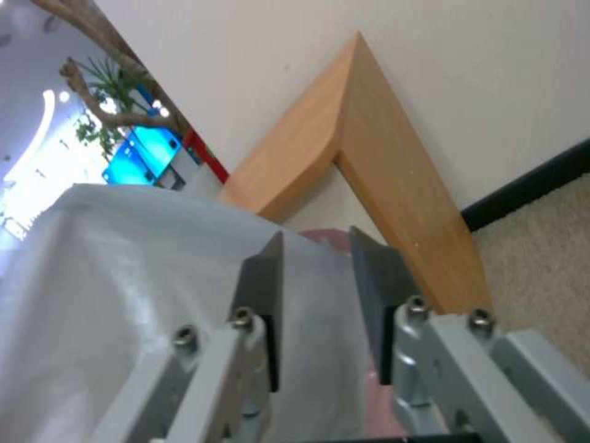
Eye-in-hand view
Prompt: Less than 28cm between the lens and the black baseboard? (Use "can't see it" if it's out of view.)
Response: No

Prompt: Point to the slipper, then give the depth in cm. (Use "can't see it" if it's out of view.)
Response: can't see it

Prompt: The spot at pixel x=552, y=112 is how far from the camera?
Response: Approx. 58.6cm

